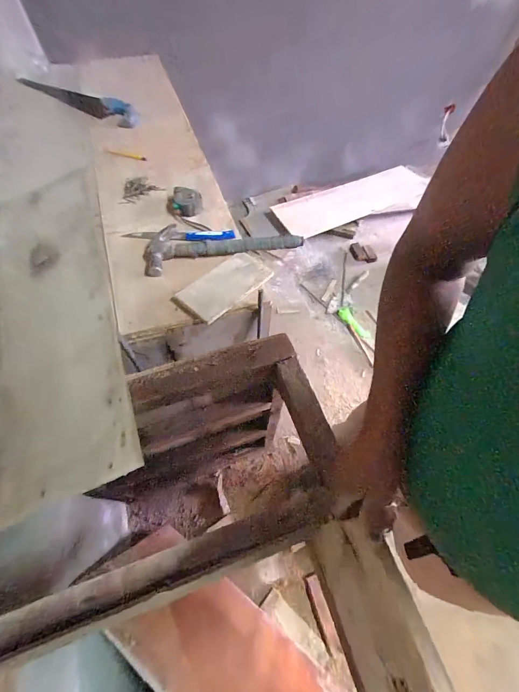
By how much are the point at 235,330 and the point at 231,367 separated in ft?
0.400

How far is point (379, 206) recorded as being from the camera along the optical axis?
6.388ft

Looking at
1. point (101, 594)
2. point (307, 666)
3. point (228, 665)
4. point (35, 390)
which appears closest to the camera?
point (101, 594)

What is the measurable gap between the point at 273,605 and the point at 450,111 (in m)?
3.001

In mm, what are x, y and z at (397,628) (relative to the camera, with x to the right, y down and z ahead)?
(154, 317, 347)

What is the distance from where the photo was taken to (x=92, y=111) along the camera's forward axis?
1011mm

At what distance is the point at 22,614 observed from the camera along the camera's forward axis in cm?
38.8

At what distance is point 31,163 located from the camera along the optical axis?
1037 millimetres

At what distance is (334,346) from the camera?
1.490m

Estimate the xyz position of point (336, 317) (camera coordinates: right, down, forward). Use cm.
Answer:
(39.0, -14.5, 156.4)

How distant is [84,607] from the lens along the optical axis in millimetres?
385

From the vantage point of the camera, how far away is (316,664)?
2.951ft

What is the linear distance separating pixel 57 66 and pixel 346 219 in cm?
147.2

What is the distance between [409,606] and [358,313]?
4.518 feet

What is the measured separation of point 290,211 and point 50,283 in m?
1.514

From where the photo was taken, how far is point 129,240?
706mm

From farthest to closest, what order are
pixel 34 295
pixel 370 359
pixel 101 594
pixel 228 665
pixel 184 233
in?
pixel 370 359 → pixel 228 665 → pixel 184 233 → pixel 34 295 → pixel 101 594

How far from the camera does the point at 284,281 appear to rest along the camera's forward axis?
1.686m

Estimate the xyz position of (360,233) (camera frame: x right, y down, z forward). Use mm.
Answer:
(616, -685, 1881)

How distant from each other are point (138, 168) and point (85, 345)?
0.592m

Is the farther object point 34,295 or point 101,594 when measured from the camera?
point 34,295

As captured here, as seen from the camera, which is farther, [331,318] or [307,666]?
[331,318]

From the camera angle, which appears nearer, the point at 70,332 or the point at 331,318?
the point at 70,332
